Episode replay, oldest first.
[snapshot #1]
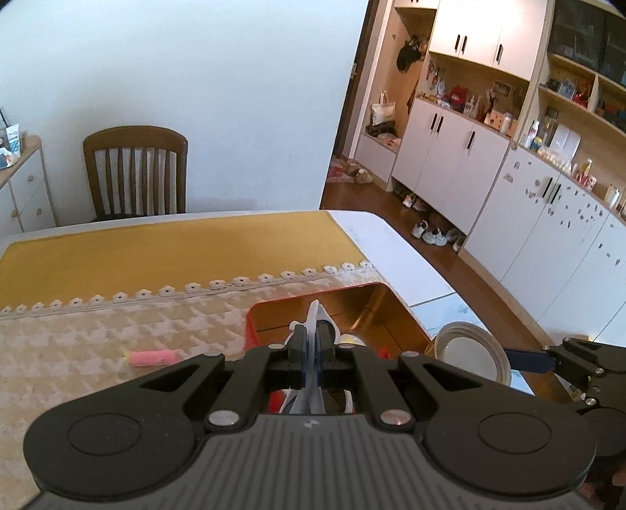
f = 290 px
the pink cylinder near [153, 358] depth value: 0.27 m
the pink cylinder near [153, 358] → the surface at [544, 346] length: 2.14 m
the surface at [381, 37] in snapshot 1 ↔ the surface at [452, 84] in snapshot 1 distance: 0.87 m
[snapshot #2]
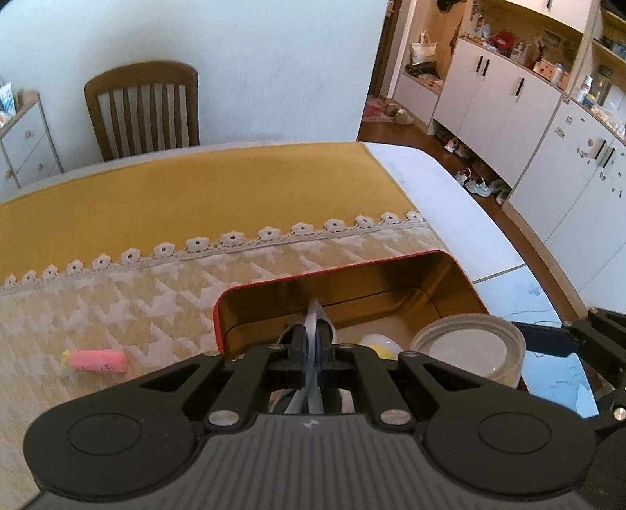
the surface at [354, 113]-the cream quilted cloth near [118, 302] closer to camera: the cream quilted cloth near [118, 302]
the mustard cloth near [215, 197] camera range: 0.32 m
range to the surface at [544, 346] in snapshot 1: 1.44 m
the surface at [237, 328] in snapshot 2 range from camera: 0.21 m
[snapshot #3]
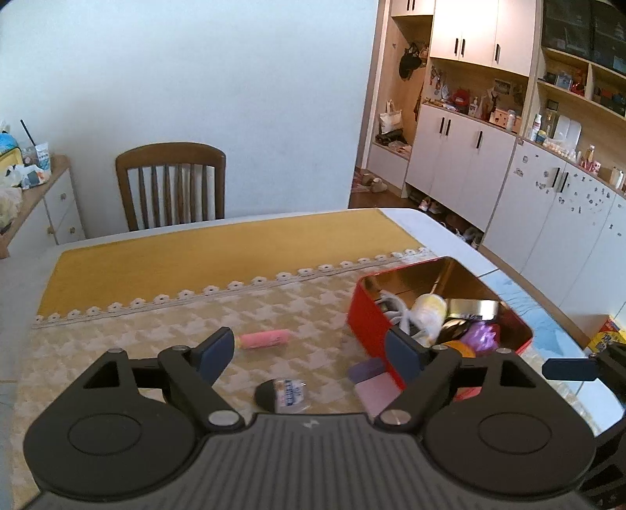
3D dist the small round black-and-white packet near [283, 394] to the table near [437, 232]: 0.52 m
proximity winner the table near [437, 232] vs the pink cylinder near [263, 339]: the pink cylinder
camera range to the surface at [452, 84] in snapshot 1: 2.07 m
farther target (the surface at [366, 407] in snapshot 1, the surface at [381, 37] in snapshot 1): the surface at [381, 37] in snapshot 1
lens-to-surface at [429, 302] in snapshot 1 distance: 0.46 m
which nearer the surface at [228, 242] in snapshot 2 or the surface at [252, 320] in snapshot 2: the surface at [252, 320] in snapshot 2
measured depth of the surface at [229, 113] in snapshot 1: 1.01 m
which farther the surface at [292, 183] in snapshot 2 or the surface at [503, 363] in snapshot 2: the surface at [292, 183] in snapshot 2
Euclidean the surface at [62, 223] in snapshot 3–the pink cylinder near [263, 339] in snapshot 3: 0.92 m
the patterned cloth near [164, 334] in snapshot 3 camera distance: 0.32 m
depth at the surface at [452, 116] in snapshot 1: 1.88 m
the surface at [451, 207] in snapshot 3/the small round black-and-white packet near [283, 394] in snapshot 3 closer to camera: the small round black-and-white packet near [283, 394] in snapshot 3
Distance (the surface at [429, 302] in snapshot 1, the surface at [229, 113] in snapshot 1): 1.00 m
